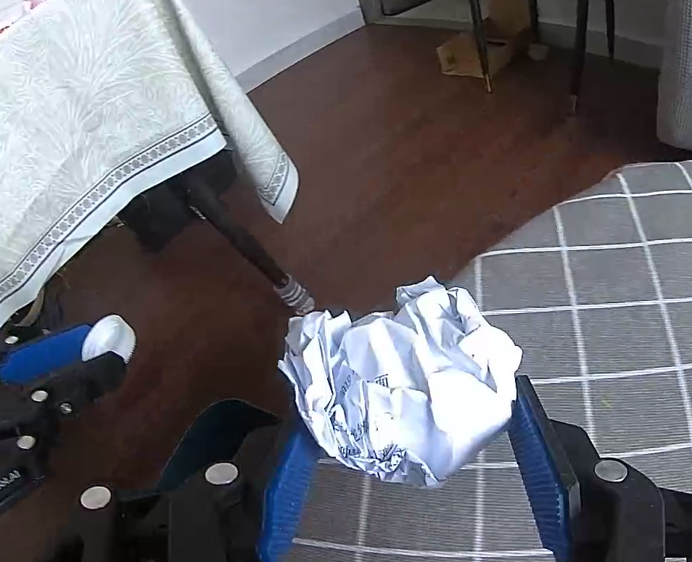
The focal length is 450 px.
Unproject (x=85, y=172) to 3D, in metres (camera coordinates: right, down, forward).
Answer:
(-0.328, -0.128, 0.474)

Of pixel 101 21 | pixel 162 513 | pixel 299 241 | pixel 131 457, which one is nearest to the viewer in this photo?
pixel 162 513

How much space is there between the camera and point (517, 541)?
0.399ft

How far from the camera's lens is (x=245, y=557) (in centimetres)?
6.8

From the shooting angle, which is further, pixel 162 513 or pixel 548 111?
pixel 548 111

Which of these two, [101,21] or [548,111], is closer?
[101,21]

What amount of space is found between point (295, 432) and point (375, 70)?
1749 millimetres

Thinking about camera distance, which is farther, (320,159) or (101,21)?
(320,159)

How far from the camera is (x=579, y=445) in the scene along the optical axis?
0.255 ft

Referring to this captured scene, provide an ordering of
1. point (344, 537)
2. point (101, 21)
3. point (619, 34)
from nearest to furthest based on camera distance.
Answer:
point (344, 537) < point (101, 21) < point (619, 34)

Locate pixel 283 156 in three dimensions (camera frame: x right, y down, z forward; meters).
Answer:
(-0.090, -0.173, 0.604)

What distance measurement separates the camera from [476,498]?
0.446 feet

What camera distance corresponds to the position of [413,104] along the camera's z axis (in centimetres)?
134.6

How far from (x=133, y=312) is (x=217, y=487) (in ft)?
3.829

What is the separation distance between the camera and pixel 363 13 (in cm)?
205.1

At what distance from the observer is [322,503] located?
151mm

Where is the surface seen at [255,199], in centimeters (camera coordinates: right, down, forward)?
(-26.2, -23.1, 124.7)

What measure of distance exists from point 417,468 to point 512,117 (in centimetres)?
126.2

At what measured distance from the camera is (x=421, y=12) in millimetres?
1997

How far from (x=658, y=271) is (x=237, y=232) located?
683 millimetres

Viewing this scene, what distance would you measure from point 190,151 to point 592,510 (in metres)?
0.555

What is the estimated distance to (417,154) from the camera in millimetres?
1160

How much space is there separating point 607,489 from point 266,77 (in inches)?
83.93
